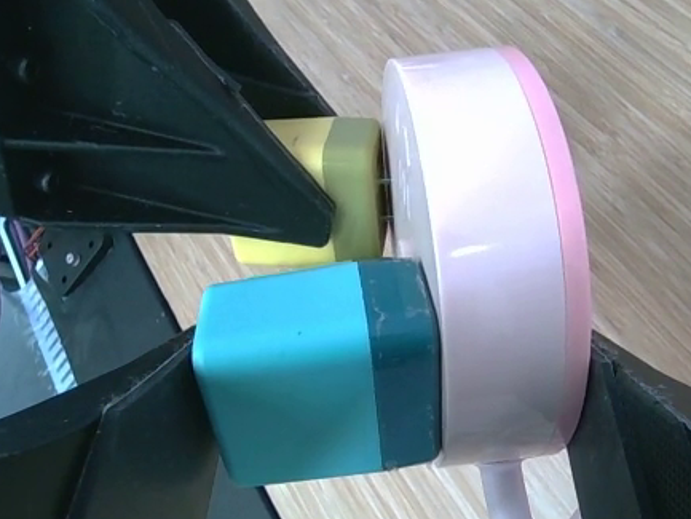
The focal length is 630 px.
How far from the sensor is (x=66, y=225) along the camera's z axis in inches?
6.65

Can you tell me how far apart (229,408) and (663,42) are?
0.278m

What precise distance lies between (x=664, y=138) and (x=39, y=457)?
288mm

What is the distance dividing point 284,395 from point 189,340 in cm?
2.6

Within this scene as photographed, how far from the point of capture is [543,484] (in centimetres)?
28.8

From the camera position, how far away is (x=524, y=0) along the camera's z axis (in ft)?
1.099

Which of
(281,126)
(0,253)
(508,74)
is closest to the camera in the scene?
(508,74)

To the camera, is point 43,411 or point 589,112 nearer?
point 43,411

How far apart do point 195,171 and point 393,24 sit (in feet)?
0.866

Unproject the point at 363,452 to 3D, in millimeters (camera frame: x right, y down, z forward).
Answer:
(3, 37, 119)

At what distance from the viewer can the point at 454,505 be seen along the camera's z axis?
1.026 ft

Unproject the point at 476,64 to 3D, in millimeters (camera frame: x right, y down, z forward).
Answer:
(26, -38, 121)

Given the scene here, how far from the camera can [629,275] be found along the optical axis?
0.918 feet

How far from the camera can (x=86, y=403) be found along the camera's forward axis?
9.5 cm

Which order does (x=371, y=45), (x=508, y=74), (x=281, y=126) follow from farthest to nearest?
(x=371, y=45) > (x=281, y=126) > (x=508, y=74)

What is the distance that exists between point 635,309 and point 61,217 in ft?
0.773

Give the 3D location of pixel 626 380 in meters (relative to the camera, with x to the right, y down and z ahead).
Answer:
(0.047, 0.020, 0.101)

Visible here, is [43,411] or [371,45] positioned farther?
[371,45]

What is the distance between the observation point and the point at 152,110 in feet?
0.498

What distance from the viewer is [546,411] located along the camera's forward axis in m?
0.110

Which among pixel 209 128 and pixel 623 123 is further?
pixel 623 123

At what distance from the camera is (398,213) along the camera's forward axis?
155 mm

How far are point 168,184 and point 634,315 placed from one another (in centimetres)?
21.4
